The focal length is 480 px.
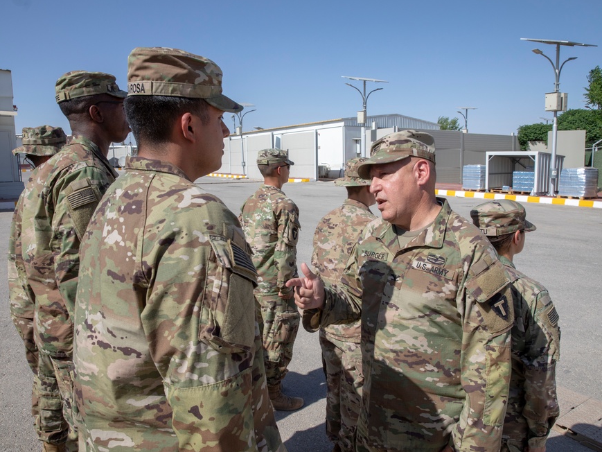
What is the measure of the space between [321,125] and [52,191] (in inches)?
1376

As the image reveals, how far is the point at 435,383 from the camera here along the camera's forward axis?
2.11 m

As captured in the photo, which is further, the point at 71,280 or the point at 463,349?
the point at 71,280

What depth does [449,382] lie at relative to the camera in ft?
6.88

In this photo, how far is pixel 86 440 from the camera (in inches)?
60.3

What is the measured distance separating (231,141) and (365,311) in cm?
4209

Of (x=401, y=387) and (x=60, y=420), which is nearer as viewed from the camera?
(x=401, y=387)

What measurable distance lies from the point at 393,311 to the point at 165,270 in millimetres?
1246

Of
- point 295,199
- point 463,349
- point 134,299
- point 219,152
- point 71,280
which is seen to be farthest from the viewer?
point 295,199

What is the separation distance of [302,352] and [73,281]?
9.15 feet

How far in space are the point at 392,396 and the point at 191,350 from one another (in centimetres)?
129

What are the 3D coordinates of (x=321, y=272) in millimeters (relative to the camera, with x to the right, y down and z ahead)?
(153, 357, 3650)

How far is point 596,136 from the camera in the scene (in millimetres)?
35274

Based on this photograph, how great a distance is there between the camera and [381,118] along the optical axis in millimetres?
44459

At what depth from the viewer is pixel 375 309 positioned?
2279 mm

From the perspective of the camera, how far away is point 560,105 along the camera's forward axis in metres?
18.3

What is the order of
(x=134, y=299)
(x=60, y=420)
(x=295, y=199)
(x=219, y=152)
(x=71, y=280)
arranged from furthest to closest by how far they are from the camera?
1. (x=295, y=199)
2. (x=60, y=420)
3. (x=71, y=280)
4. (x=219, y=152)
5. (x=134, y=299)

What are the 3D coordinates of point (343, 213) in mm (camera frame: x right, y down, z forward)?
(319, -97, 3615)

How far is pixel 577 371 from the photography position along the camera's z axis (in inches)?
160

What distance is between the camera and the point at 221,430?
1.22m

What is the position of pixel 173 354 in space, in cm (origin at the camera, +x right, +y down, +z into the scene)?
(-33, 34, 125)

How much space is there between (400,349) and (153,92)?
4.90 feet

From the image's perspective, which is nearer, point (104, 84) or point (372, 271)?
point (372, 271)
